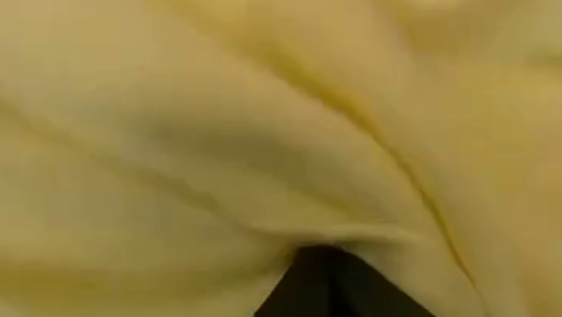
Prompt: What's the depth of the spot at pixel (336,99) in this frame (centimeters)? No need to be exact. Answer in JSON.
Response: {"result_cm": 10}

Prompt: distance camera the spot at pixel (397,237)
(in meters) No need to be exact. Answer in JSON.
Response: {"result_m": 0.10}

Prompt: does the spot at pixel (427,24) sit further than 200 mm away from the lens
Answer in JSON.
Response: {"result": false}

